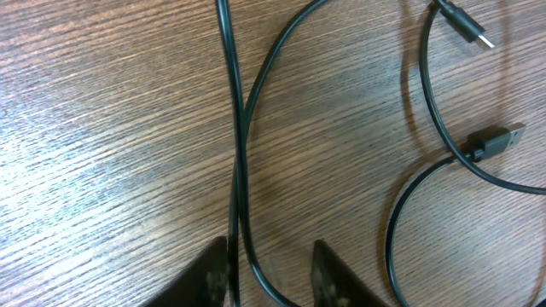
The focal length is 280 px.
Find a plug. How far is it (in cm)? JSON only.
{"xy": [496, 139], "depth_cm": 14.3}
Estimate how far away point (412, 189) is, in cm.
13.7
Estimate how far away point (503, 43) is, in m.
0.150
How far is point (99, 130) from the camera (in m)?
0.104
